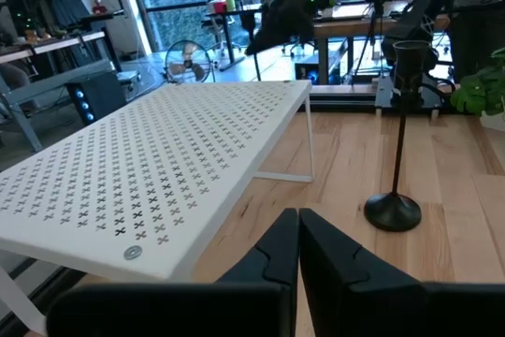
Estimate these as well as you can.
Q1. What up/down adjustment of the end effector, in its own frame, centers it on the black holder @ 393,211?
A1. down by 12.2 centimetres

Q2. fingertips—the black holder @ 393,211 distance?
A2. 31.0 centimetres

